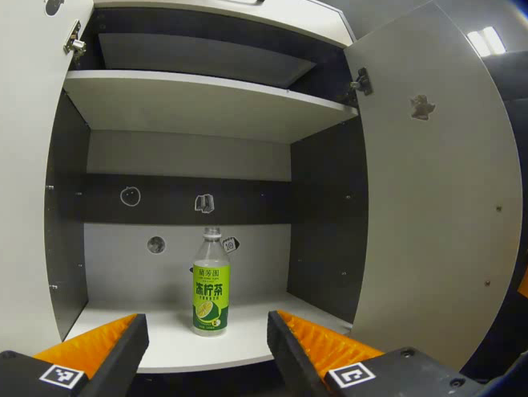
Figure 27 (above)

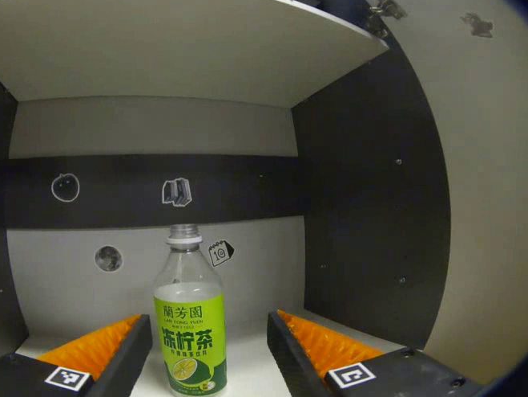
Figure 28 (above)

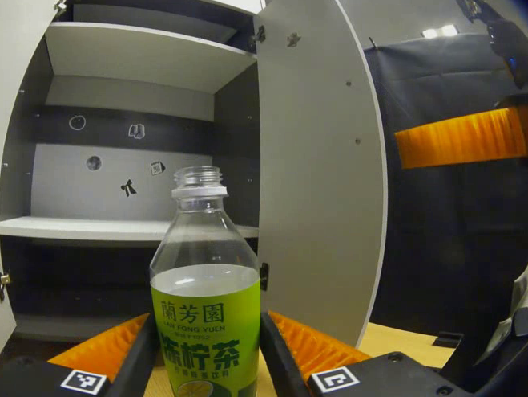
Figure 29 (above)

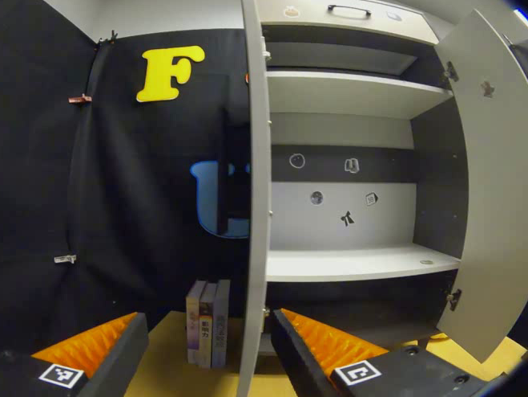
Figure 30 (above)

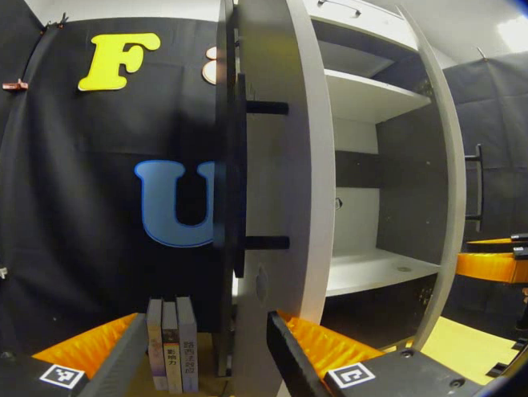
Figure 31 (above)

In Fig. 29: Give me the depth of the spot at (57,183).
About 0.479 m.

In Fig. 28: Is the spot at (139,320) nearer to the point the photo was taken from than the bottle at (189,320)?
Yes.

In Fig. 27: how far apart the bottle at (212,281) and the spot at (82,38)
About 0.494 m.

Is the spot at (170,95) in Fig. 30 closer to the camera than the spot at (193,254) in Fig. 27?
No.

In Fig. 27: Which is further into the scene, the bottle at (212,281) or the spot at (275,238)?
The spot at (275,238).

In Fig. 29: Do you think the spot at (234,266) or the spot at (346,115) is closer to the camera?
The spot at (234,266).

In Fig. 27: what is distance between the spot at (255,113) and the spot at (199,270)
About 0.330 m.

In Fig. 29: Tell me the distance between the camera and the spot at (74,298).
About 0.404 m.

